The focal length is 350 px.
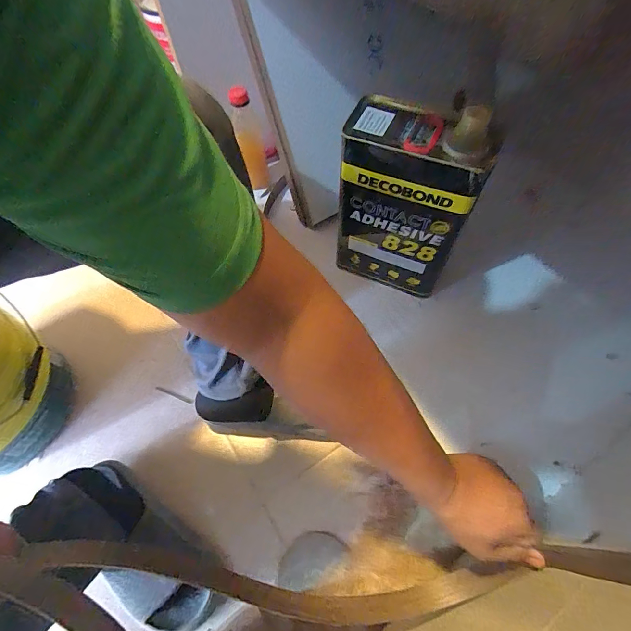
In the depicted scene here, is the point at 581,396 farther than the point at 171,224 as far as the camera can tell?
Yes

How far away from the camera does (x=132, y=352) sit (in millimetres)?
731

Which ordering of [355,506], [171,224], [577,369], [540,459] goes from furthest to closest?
1. [355,506]
2. [577,369]
3. [540,459]
4. [171,224]

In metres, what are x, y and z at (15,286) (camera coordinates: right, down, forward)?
(-0.524, -0.051, 0.616)

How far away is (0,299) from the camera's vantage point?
56.4 cm

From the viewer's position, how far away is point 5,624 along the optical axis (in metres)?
0.36

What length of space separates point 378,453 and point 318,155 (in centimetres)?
64.2

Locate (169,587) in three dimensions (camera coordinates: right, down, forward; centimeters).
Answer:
(-19.8, 36.8, 47.7)

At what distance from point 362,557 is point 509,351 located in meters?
0.38

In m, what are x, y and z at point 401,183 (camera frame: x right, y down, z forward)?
(0.100, -0.154, 0.411)

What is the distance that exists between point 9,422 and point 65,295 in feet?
1.04

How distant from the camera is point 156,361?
71.4cm

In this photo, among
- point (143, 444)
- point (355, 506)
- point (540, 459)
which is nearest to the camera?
point (540, 459)

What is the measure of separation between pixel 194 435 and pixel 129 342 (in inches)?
10.24

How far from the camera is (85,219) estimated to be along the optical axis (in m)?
0.16

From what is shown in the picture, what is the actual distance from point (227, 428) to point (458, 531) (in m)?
0.42

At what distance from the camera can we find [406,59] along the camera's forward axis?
54.3 centimetres

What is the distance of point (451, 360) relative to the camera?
530mm

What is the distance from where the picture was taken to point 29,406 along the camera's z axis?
0.55 m

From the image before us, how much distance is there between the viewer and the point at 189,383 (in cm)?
68.2

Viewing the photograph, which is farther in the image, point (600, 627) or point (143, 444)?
point (143, 444)

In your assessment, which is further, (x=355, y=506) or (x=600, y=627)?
(x=355, y=506)

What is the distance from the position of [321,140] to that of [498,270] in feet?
1.38
